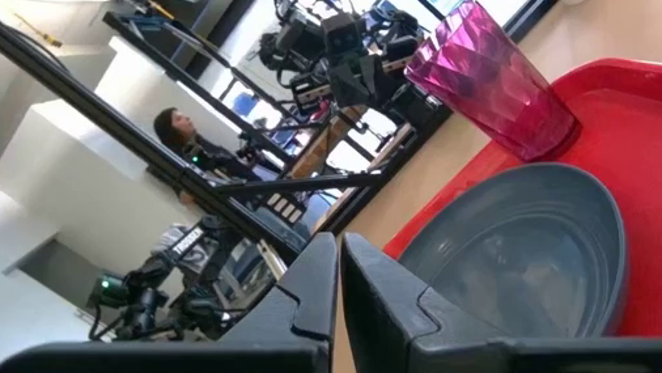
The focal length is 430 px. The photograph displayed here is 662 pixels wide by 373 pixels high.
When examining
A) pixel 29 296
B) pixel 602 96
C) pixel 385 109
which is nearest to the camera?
pixel 602 96

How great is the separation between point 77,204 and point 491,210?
5.032 meters

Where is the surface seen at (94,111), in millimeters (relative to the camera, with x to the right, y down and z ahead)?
(-421, -133, 739)

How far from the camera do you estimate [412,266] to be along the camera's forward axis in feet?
1.292

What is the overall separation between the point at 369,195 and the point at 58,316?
441.9 centimetres

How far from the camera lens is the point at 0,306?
3693 millimetres

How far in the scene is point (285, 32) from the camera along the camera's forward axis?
623 millimetres

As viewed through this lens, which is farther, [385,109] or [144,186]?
[144,186]

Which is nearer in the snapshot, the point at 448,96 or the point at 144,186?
the point at 448,96

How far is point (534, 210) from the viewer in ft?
1.149

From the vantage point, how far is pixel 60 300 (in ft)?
13.609

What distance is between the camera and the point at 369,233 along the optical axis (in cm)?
68.4

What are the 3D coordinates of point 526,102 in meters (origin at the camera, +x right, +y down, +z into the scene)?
(0.172, -0.074, 0.385)

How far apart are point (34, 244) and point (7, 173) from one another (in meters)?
0.843

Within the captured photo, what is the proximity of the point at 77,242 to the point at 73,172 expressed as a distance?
0.804 metres

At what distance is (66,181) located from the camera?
4.434 meters

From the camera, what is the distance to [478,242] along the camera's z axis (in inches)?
14.88

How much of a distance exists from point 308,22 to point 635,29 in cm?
38.9

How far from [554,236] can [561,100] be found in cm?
18.4

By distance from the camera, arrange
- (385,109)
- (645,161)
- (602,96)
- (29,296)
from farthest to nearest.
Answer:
(29,296) → (385,109) → (602,96) → (645,161)

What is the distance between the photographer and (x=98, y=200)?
4491 mm

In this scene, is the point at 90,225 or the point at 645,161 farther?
the point at 90,225

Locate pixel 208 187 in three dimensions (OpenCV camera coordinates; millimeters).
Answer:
(-229, 2, 789)
